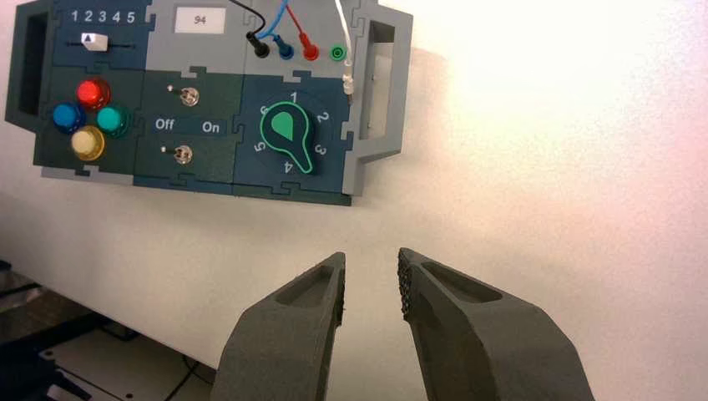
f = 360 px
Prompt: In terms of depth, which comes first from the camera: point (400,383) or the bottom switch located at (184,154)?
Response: The bottom switch located at (184,154)

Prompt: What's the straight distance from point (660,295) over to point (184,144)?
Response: About 48.3 centimetres

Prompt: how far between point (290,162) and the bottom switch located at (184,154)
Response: About 9.9 centimetres

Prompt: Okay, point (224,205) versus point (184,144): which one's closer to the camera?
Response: Point (184,144)

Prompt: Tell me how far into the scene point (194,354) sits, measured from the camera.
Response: About 41.3 centimetres

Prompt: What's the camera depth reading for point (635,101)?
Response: About 35.6 centimetres

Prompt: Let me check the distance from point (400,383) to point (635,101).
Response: About 38.0 centimetres

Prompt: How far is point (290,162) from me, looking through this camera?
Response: About 31.3 centimetres

